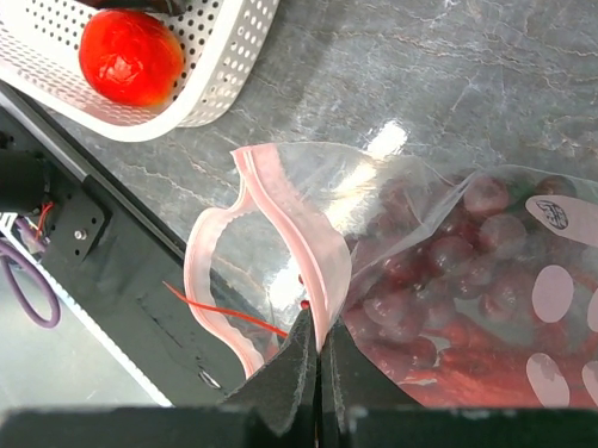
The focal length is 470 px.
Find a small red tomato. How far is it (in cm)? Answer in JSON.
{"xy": [131, 57], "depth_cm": 35.5}
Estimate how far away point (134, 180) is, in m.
0.444
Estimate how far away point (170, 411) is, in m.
0.034
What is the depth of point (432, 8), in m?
0.333
